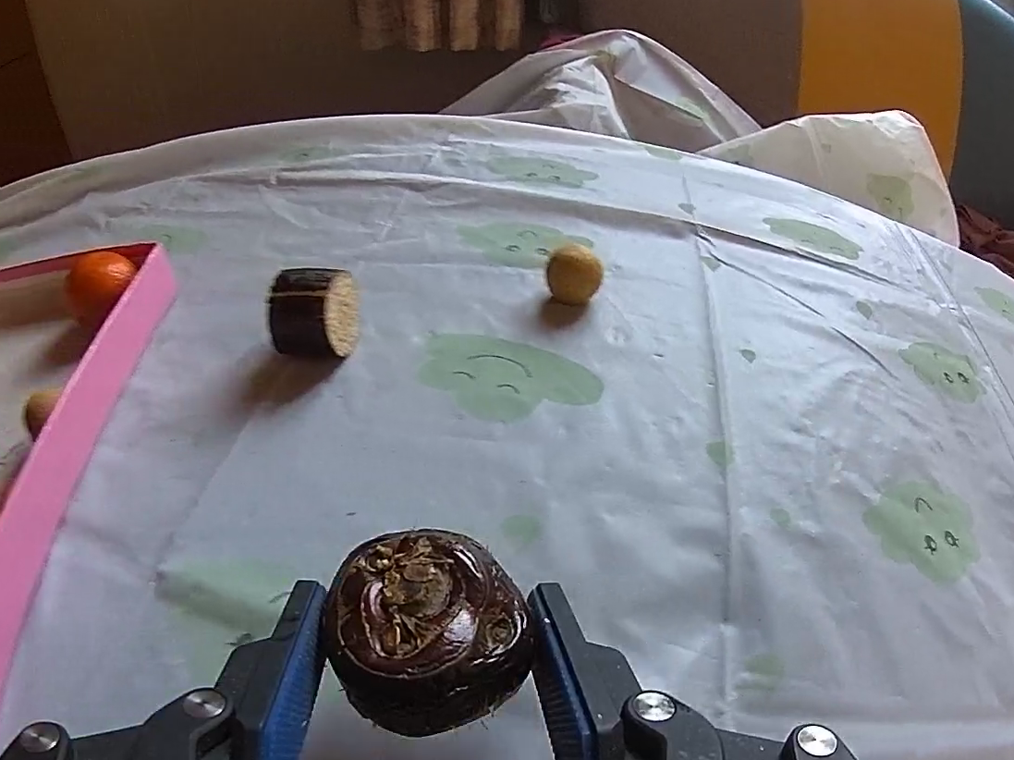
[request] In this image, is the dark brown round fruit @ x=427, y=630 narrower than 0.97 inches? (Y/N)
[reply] N
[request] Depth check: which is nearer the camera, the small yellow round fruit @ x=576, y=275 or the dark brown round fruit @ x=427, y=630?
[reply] That would be the dark brown round fruit.
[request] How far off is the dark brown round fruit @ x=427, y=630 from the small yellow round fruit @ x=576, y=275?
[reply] I get 17.6 centimetres.
